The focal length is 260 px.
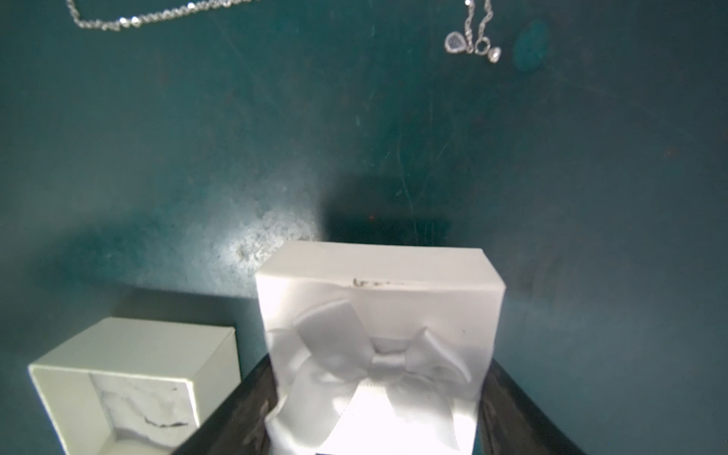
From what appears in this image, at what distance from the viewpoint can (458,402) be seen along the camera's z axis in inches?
3.02

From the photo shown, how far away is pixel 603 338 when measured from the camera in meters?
0.120

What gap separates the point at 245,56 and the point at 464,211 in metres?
0.105

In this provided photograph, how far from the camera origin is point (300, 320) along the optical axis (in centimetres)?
7.1

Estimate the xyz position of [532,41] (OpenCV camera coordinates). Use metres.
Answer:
(0.057, -0.060, 0.091)

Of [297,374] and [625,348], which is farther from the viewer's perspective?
[625,348]

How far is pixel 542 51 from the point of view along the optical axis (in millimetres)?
91

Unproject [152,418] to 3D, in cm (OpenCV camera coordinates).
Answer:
(-11.8, 9.9, 13.8)

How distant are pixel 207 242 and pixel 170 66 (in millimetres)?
70

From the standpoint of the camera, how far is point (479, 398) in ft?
0.258

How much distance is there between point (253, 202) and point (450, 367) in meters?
0.098

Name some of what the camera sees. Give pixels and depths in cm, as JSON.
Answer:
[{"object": "lid", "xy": [374, 314], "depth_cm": 7.1}]

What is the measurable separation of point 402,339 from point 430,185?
0.060 metres

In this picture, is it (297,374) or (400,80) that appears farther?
(400,80)

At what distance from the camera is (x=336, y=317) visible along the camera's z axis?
0.230 ft

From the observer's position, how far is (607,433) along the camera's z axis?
135 mm

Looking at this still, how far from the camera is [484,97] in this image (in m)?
0.097

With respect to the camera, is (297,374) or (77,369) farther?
(77,369)
